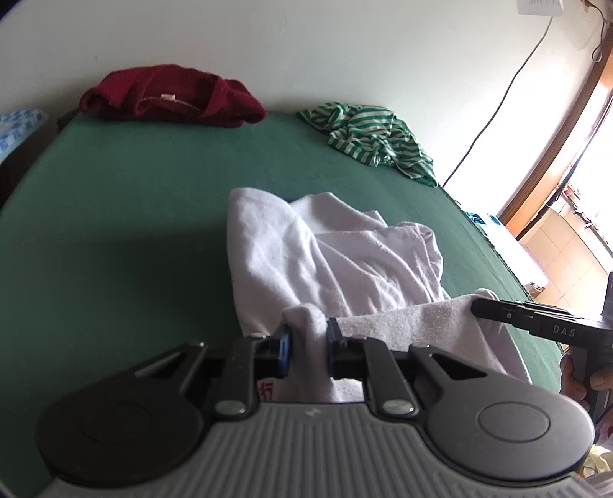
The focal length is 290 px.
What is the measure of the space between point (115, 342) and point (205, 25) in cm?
56.3

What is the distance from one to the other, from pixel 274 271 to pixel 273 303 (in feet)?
0.090

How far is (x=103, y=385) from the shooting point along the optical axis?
5.5cm

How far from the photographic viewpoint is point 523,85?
698 millimetres

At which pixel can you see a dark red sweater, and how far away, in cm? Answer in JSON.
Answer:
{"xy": [172, 98], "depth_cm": 34.8}

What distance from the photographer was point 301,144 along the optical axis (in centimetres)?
48.5

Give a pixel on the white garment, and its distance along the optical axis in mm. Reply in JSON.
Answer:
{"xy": [330, 261], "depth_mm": 252}

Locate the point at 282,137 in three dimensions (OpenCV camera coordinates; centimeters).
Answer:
(-5.9, -21.1, 48.0)

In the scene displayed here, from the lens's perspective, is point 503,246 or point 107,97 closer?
point 107,97

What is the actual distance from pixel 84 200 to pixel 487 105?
1.071 metres

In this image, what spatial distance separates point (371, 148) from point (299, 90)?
0.721ft

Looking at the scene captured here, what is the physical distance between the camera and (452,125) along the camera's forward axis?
0.772 m

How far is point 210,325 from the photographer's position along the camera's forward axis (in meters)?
0.189

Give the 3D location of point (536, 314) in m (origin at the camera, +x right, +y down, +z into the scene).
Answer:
(0.188, 0.050, 0.185)

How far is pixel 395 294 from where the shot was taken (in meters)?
0.253

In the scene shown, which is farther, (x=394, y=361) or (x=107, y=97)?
(x=107, y=97)

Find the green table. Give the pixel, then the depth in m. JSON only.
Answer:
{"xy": [134, 192], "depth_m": 0.247}

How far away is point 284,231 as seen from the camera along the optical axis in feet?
0.755

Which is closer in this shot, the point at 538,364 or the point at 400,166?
the point at 538,364

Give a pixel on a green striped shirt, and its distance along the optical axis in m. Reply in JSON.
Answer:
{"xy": [368, 138], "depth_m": 0.557}

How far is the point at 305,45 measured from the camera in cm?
49.1
